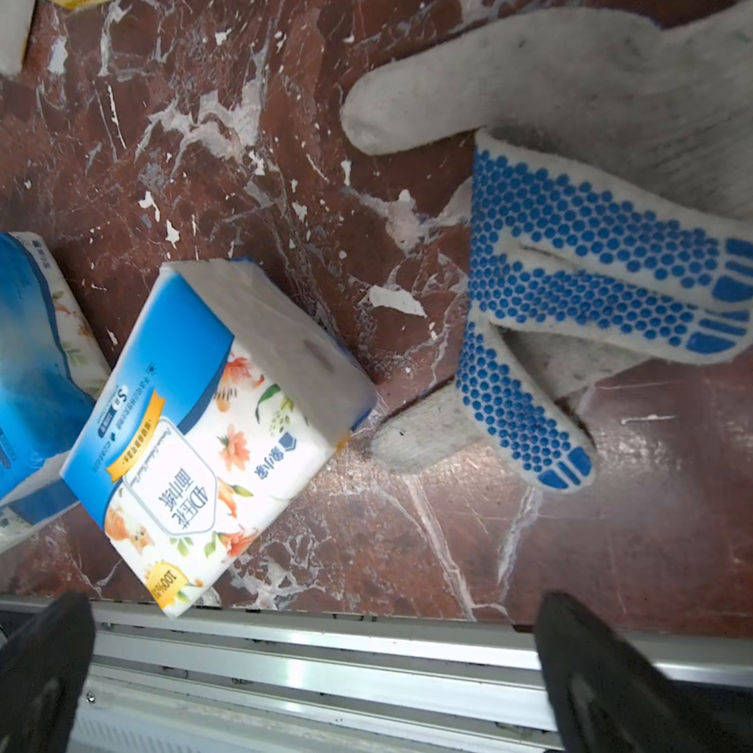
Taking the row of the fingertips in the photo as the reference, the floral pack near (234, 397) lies above it.
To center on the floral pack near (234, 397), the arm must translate left.
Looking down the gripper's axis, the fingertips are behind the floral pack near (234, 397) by 3.0 inches.
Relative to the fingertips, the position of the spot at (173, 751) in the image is lower.
